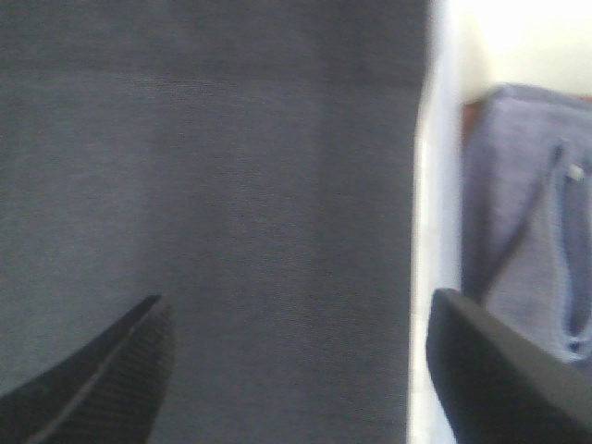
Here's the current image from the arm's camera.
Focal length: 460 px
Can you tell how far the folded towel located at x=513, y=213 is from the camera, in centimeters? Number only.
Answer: 39.2
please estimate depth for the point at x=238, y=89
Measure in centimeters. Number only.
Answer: 45.1
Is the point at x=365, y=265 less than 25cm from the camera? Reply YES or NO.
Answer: NO
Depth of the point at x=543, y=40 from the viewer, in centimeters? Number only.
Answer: 34.2
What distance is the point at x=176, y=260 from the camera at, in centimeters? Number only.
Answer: 42.7
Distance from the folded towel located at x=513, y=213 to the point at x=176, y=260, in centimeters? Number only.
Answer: 29.8
